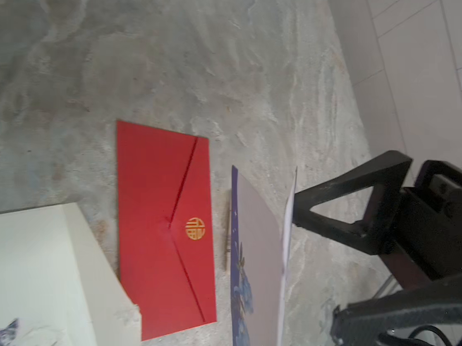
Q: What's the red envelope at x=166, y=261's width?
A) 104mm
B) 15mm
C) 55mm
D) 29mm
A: A)
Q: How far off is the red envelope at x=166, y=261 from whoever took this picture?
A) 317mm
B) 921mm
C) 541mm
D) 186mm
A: A)
